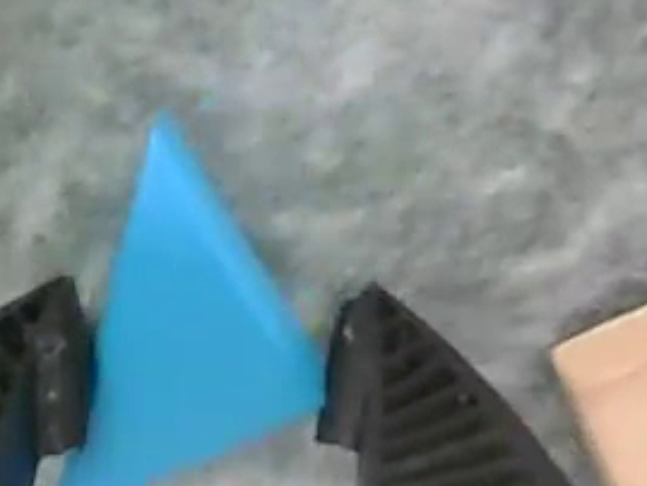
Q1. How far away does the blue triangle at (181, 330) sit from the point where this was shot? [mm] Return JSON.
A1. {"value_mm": 123}

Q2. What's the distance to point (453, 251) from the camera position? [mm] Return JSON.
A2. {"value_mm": 129}

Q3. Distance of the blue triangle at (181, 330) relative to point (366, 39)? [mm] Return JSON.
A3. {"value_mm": 38}

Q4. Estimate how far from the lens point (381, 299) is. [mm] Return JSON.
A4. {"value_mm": 128}

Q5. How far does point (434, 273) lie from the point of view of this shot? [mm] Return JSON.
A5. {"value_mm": 130}

